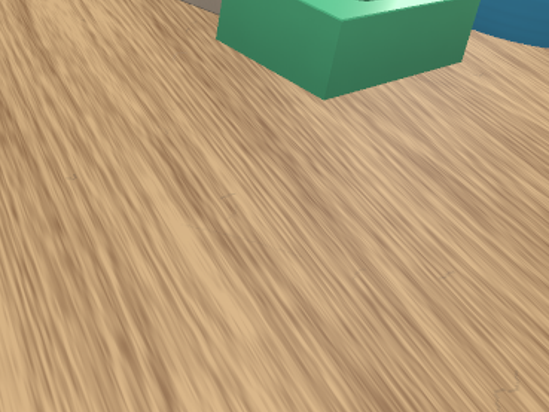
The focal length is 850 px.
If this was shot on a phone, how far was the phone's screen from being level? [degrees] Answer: roughly 58°
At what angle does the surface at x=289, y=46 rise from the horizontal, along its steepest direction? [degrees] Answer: roughly 90°
